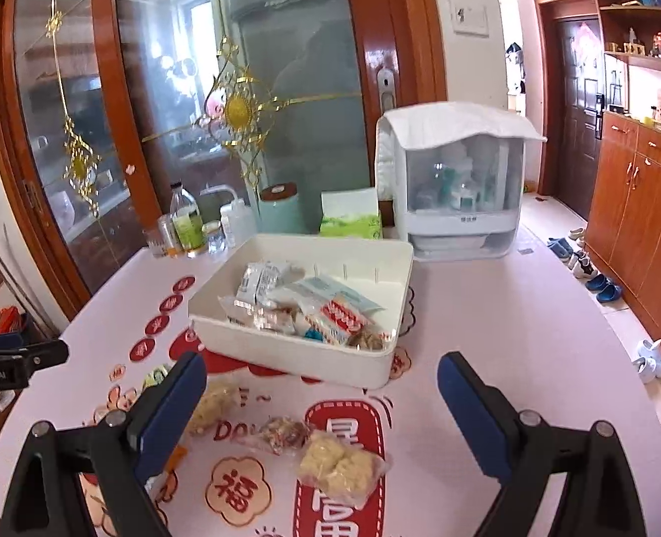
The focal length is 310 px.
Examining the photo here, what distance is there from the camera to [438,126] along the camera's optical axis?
1.449 feet

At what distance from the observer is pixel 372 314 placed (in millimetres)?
486

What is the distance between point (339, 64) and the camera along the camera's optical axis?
56.3 cm

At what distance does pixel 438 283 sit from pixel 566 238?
224.7cm

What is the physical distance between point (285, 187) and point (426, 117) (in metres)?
0.348

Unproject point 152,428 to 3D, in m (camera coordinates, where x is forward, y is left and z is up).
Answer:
(0.065, 0.049, -0.044)

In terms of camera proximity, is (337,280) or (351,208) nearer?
(337,280)

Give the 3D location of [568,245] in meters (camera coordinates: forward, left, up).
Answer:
(1.735, -1.762, 0.165)

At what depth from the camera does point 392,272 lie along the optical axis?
53.0 centimetres

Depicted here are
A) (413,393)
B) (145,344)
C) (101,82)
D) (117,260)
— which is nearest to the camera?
(413,393)

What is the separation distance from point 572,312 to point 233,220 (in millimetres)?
723

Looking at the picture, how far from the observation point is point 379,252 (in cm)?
52.0

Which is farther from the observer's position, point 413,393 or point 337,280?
point 337,280

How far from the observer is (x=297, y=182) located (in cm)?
72.9

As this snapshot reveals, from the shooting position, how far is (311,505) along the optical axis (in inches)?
9.76

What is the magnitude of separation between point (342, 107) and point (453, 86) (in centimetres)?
25.8

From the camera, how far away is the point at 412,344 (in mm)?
425
